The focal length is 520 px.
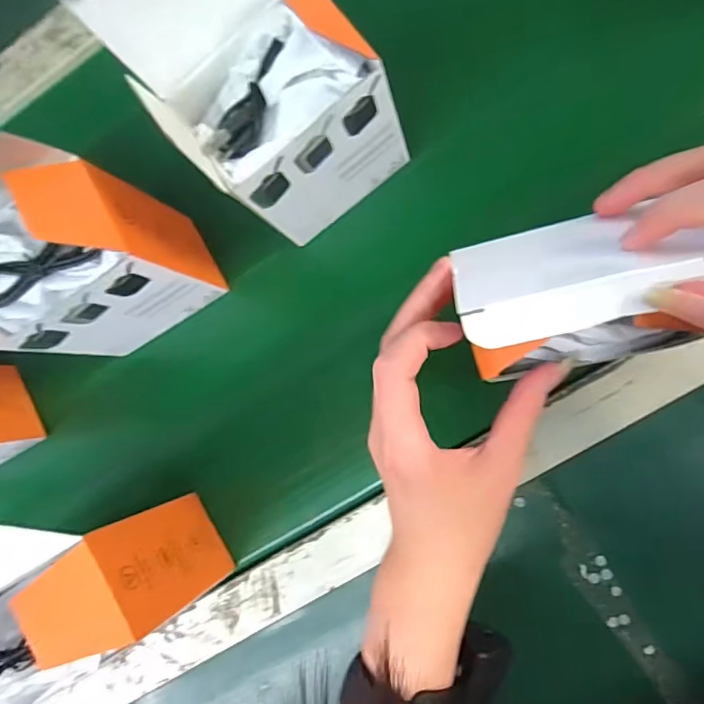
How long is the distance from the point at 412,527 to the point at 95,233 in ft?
0.705

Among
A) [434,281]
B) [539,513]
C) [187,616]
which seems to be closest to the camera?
[434,281]

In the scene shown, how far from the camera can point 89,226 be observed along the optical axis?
276 millimetres

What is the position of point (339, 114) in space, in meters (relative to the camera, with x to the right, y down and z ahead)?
(-0.005, -0.119, 0.268)

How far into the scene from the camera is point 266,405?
1.320 feet

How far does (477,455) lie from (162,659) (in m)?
0.301

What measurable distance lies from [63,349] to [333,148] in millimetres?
207

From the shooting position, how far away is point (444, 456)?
214mm

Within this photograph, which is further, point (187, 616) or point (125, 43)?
point (187, 616)

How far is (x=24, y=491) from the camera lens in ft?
1.424

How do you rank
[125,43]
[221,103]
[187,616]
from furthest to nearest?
[187,616] → [221,103] → [125,43]

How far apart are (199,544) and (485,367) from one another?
0.239 meters

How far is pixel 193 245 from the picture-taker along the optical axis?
1.210 feet

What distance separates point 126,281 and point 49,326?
0.160 ft

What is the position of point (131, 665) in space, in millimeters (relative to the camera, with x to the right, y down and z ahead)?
(-157, 228, 380)

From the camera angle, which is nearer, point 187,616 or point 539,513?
point 539,513

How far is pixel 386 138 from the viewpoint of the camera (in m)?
0.317

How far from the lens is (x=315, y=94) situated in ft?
0.846

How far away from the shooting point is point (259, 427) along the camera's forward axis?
0.401 m

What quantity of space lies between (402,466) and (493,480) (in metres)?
0.043

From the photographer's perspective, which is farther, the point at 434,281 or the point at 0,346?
the point at 0,346

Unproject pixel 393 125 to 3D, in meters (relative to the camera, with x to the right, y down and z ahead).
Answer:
(0.026, -0.133, 0.309)

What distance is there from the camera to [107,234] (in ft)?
0.925
